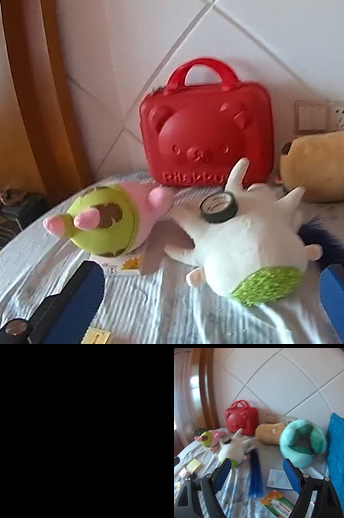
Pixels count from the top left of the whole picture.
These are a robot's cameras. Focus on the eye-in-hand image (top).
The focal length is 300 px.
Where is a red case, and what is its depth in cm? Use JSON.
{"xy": [208, 141], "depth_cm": 62.7}
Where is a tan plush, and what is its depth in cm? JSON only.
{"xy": [336, 165], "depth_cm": 55.3}
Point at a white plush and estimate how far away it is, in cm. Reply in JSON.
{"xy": [248, 243], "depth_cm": 38.9}
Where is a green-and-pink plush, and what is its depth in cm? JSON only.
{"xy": [107, 216], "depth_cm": 42.2}
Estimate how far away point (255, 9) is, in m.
0.615
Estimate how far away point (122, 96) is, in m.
0.788
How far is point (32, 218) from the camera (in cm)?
76.9
